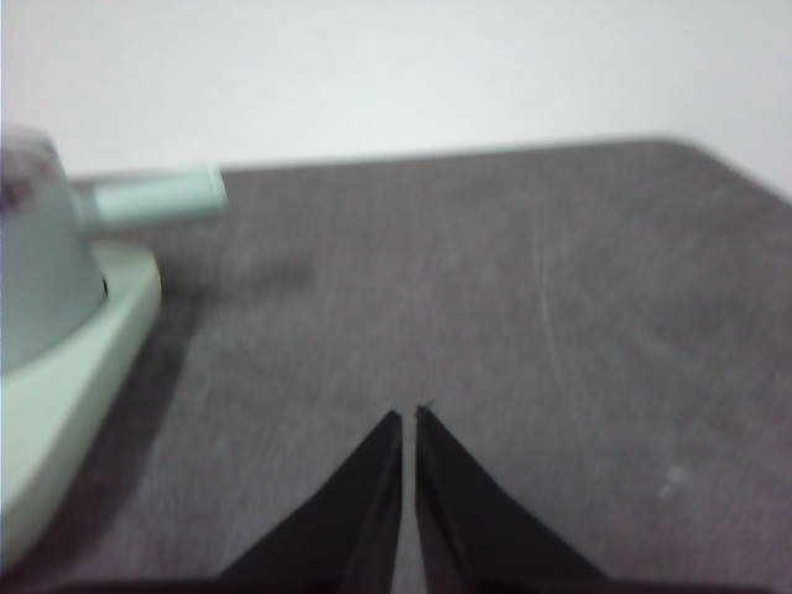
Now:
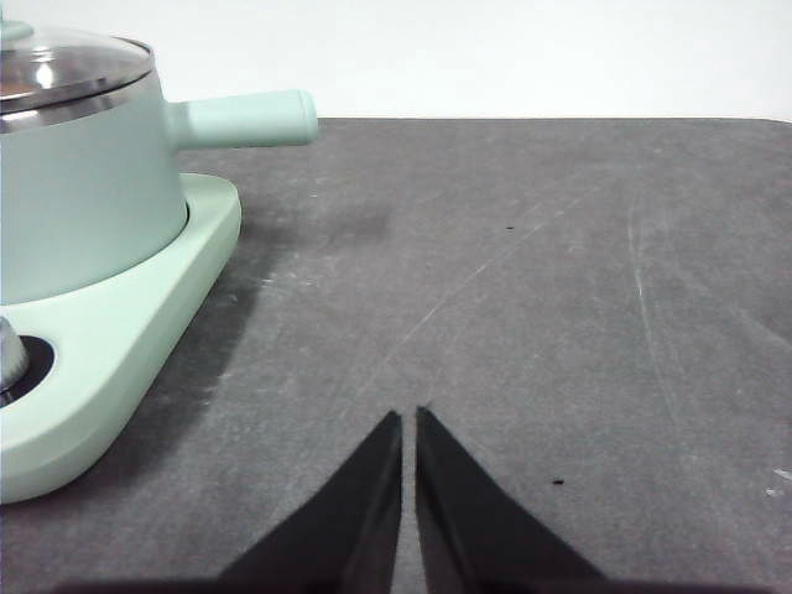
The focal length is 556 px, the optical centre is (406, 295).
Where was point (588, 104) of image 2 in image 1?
[491, 139]
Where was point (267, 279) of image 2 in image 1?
[193, 340]
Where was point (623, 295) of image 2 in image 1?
[530, 320]
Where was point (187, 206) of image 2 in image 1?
[103, 280]
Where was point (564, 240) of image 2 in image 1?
[476, 273]
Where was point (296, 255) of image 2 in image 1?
[220, 313]
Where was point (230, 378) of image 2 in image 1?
[161, 446]
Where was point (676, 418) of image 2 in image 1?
[580, 432]
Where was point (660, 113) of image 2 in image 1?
[557, 142]
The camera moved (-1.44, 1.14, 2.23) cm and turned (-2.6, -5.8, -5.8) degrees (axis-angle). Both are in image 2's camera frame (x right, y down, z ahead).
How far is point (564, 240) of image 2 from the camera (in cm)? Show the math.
Match in image 1: (476, 273)
Lens distortion: small
With the camera's turn undone = (476, 273) rotated by (2.6, 5.8, 5.8) degrees = (538, 257)
Parallax in x = 538 − 564 = -26 px
Pixels from centre = 538 − 406 = 132 px
Depth = (focal length × move right − pixels from centre × move ahead) / parallax = (556 × (-1.44) − 132 × 2.23) / (-26) = (-800.64 − 294.36) / (-26) = -1095 / (-26) = 42.1 cm
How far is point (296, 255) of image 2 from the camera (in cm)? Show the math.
Match in image 1: (220, 313)
Lens distortion: small
With the camera's turn undone = (220, 313) rotated by (2.6, 5.8, 5.8) degrees = (281, 272)
Parallax in y = 272 − 255 = 17 px
Pixels from centre = 272 − 295 = -23 px
Depth = (focal length × move down − pixels from centre × move ahead) / parallax = (556 × 1.14 − (-23) × 2.23) / 17 = (633.84 − (-51.29)) / 17 = 685.13 / 17 = 40.3 cm
